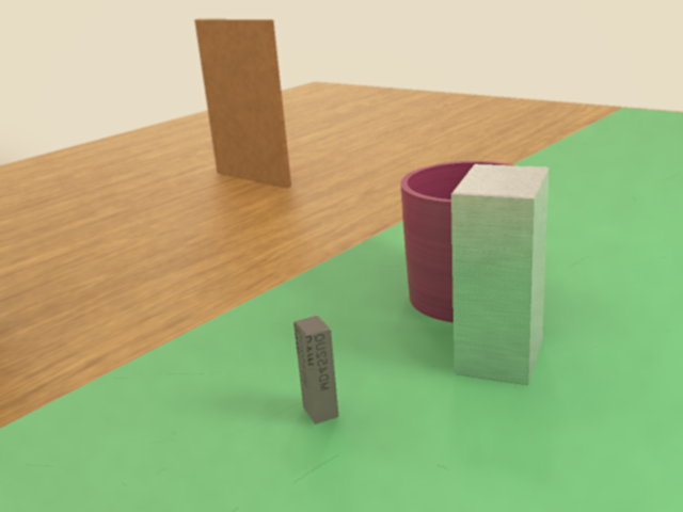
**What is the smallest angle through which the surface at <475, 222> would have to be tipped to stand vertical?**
approximately 0 deg

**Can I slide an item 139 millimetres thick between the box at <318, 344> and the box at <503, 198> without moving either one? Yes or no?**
no

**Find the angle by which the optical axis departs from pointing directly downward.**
approximately 67 deg

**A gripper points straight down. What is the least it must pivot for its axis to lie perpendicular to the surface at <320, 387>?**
approximately 90 deg

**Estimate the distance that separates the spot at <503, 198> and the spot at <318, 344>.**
approximately 120 millimetres

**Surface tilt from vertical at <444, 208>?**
approximately 0 deg

